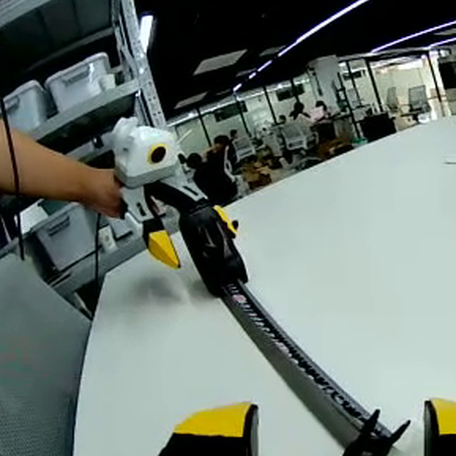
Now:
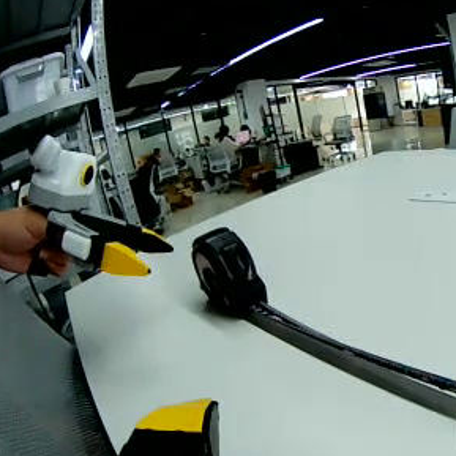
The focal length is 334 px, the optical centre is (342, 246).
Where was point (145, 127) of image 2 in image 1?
[220, 110]
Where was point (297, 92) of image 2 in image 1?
[371, 65]
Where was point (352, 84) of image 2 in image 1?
[426, 54]
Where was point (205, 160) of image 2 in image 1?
[281, 138]
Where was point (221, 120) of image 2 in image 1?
[296, 98]
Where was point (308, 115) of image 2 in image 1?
[383, 88]
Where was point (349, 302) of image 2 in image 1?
[321, 282]
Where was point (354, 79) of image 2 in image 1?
[427, 49]
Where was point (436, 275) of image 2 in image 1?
[431, 251]
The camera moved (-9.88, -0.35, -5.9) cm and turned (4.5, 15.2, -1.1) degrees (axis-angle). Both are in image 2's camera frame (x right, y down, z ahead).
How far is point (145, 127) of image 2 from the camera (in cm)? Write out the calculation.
Same point in image 1: (220, 110)
Lens distortion: too large to triangulate
Depth ≈ 476.3 cm
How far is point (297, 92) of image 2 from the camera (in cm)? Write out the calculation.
Same point in image 1: (371, 65)
Lens distortion: too large to triangulate
Depth ≈ 500.9 cm
